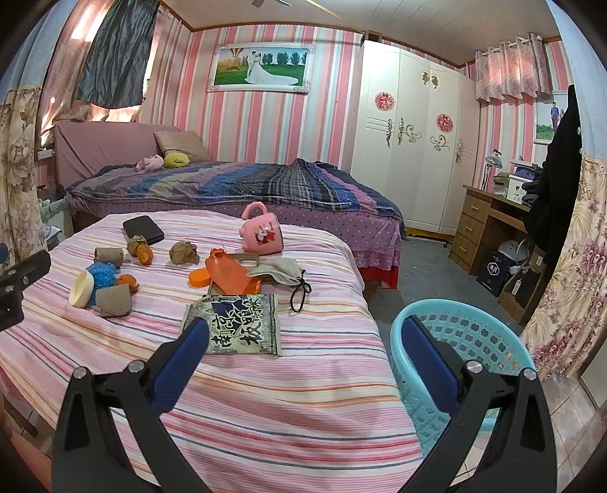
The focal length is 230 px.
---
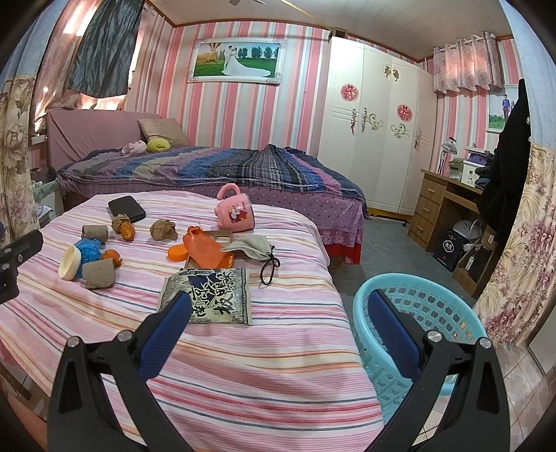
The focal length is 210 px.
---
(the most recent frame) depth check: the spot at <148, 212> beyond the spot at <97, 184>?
No.

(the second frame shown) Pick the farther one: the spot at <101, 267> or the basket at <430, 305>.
Of the spot at <101, 267> and the basket at <430, 305>, the more remote from the camera is the basket at <430, 305>.

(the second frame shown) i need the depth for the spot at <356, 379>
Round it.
The image puts the spot at <356, 379> at a depth of 17 centimeters.

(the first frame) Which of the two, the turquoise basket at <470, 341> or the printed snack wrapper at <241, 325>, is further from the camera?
As for the turquoise basket at <470, 341> and the printed snack wrapper at <241, 325>, the farther away is the turquoise basket.

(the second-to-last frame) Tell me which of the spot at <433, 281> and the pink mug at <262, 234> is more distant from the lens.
Between the spot at <433, 281> and the pink mug at <262, 234>, the more distant from the lens is the spot at <433, 281>.

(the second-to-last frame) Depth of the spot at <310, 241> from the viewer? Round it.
From the lens, the spot at <310, 241> is about 52 centimeters away.

